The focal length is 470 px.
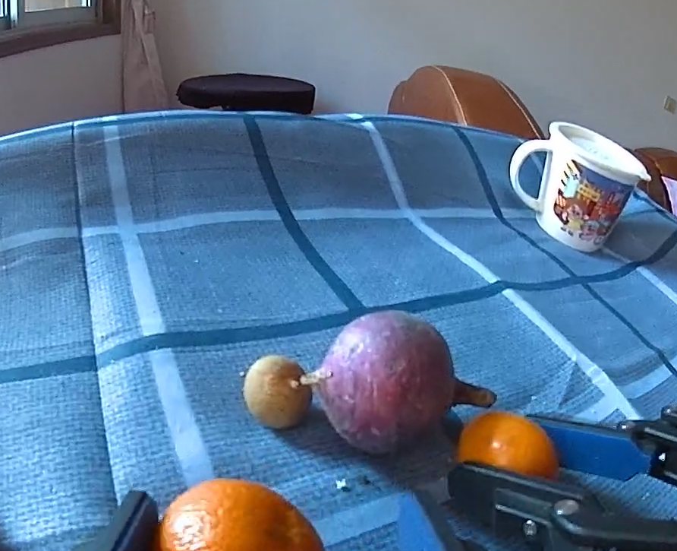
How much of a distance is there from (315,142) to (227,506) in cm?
30.7

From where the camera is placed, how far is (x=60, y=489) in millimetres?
123

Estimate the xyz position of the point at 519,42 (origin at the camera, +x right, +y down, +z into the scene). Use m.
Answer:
(0.962, -1.265, 2.099)

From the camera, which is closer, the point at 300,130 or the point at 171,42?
the point at 300,130

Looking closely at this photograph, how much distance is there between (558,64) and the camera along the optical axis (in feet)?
7.006

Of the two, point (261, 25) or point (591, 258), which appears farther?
point (261, 25)

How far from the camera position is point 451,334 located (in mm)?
239

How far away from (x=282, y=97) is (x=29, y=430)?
75.39 inches

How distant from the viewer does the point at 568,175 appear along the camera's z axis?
36.8cm

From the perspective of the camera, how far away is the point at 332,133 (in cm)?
36.6

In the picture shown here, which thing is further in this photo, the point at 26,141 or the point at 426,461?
the point at 26,141

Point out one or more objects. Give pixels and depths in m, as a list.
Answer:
- purple fruit [383,381]: 0.140 m
- small tan fruit [277,390]: 0.159 m
- printed mug [580,186]: 0.364 m

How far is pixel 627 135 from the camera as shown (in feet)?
7.504

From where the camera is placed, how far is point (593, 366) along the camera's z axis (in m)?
0.229

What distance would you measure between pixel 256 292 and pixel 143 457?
0.373 feet

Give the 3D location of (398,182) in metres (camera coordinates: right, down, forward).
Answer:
(0.049, -0.077, 0.373)

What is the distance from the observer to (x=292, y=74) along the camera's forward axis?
7.413ft

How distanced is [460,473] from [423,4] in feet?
7.990
